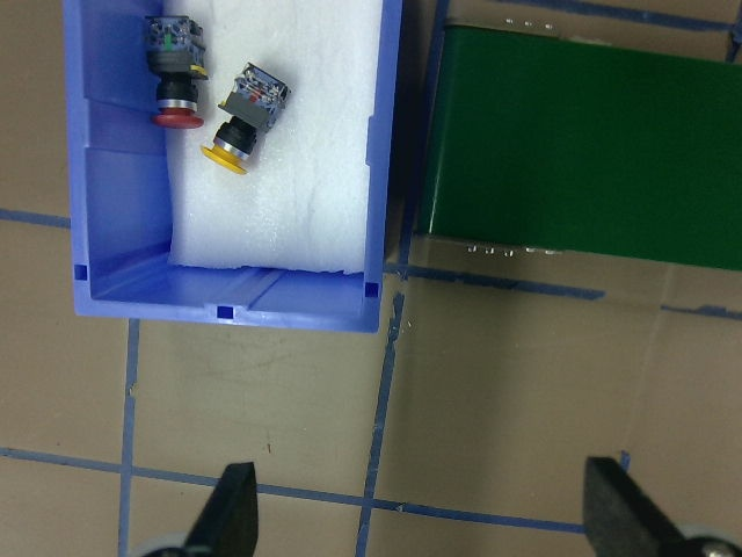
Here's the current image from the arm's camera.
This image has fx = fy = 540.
how far do I still have to push forward to be even with the yellow-capped button
Report lengths in centimeters. Reply in plain English. If something is missing from the image, reply "N/A". -> 26.2 cm more.
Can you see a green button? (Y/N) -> N
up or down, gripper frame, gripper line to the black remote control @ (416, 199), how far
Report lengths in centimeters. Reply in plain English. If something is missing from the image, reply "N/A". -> N/A
